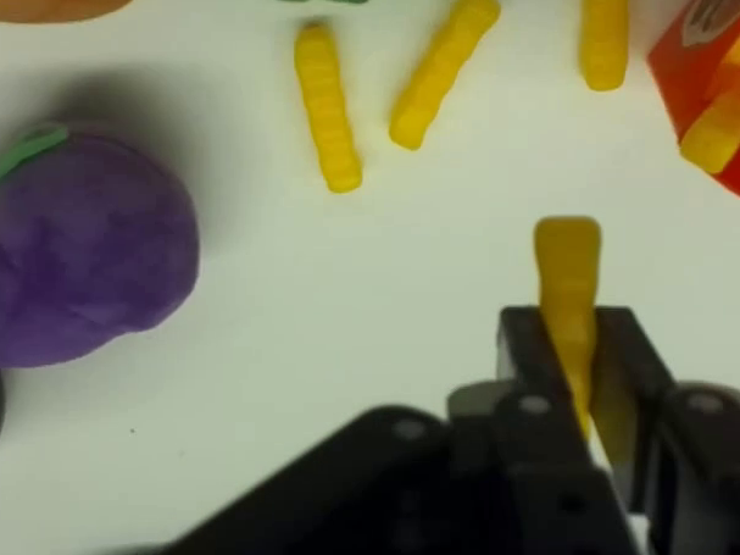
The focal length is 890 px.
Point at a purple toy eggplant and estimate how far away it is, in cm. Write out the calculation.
Pixel: (57, 257)
Opposite edges: (13, 147), (96, 349)
Size in the image = √((96 - 13)² + (349 - 147)²) = 218 px
Actual size ≈ 6.3 cm
Distance = focal length × actual size / size in the image = 890 × 6.3 / 218 = 25.7 cm
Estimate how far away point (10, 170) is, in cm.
25.4
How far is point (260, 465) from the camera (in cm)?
36.8
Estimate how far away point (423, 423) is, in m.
0.122
